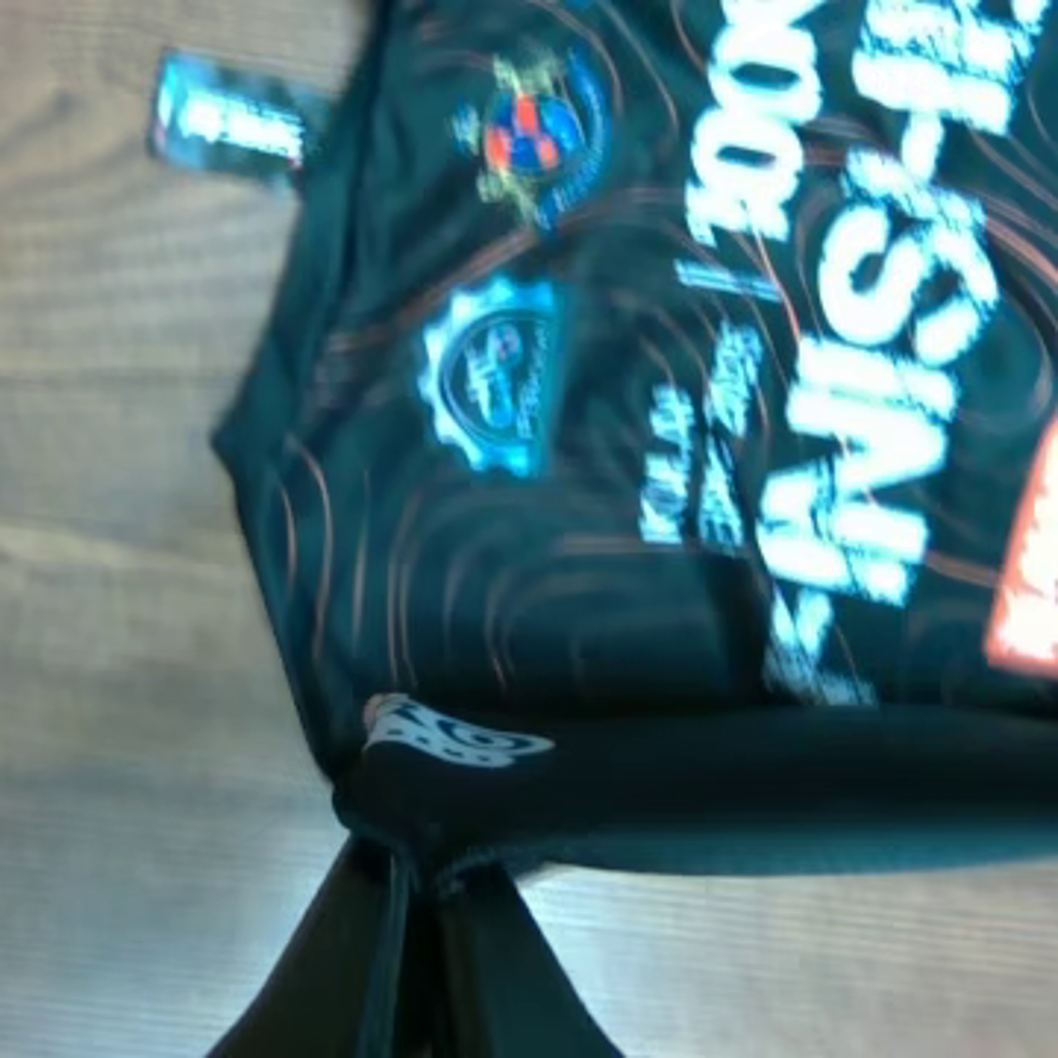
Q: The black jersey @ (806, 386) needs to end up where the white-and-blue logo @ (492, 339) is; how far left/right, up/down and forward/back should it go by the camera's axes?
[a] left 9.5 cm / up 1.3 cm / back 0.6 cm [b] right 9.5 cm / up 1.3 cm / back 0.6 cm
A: [a] left 9.5 cm / up 1.3 cm / back 0.6 cm
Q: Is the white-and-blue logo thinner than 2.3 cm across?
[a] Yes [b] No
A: [b] No
